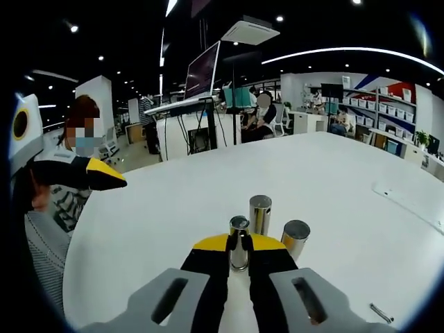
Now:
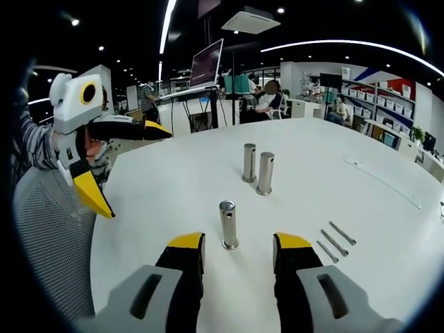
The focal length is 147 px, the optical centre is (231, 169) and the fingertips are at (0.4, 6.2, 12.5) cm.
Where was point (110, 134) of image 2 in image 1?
[52, 179]
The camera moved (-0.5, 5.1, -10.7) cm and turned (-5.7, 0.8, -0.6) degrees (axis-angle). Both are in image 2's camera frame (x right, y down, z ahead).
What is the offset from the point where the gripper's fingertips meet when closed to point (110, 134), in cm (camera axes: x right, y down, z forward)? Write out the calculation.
Match in image 1: (52, 179)
Lens distortion: too large to triangulate
Estimated depth ≈ 15.8 cm
Right of the camera ≈ -17.8 cm
Down from the camera ≈ -5.1 cm
From the fingertips = (right, down, depth) - fingertips = (-17.8, -5.1, 15.8) - (0.4, 6.2, 12.5) = (-18.2, -11.3, 3.3) cm
Between the fingers? no
